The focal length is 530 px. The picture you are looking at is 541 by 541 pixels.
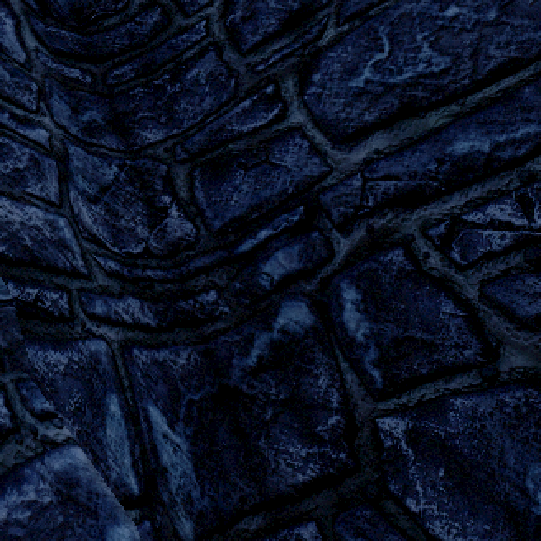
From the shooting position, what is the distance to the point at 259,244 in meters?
2.75

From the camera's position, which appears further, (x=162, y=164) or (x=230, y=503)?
(x=162, y=164)

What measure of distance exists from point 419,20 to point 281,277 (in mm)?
1425

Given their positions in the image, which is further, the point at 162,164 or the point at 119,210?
the point at 162,164

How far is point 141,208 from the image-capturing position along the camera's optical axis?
9.15ft

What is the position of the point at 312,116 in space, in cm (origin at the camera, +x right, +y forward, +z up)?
(20, 277, 81)

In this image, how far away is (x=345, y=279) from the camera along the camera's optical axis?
8.52 ft

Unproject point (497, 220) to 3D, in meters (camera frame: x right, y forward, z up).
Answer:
(0.93, 2.44, 0.23)

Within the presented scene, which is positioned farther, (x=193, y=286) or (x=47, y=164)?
(x=193, y=286)

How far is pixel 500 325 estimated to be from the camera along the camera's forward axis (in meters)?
2.38

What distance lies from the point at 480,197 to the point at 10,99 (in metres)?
2.14

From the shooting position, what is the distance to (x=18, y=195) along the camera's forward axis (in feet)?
6.37

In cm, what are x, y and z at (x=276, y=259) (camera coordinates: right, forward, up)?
(1, 272, 6)

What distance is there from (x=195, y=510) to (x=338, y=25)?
7.93 ft

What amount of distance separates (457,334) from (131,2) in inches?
110

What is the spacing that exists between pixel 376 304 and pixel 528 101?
109 cm

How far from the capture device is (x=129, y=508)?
5.72 feet

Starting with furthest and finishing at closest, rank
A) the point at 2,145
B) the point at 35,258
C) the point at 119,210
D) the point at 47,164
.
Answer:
the point at 119,210 → the point at 47,164 → the point at 2,145 → the point at 35,258

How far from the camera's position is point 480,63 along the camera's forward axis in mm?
2552

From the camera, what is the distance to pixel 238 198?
2832mm

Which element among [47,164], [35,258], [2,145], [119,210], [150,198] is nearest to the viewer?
[35,258]

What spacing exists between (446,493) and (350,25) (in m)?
2.23

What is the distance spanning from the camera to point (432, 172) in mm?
2546
